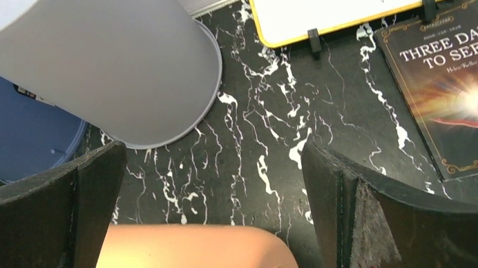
- The book at pixel x=454, y=56: which way does the blue container at pixel x=8, y=136 have to move to get there, right or left?
= right
- Which direction in the image, down or up, should the blue container at pixel x=8, y=136 be moved toward the book at pixel x=454, y=56?
= up
- Will moving the gripper forward by 12 centimeters overshoot the book at pixel x=454, y=56 at the fingertips? (yes/no)
= no
